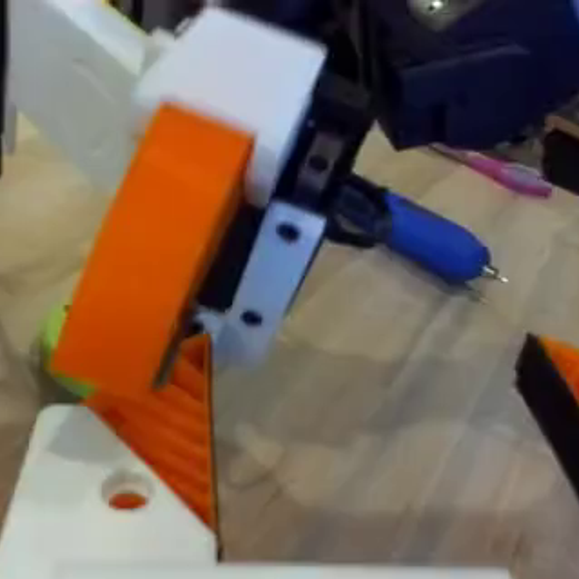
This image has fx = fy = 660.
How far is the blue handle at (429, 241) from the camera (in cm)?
56.9
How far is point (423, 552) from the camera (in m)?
0.352
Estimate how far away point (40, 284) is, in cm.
46.2
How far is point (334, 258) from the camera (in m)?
0.584
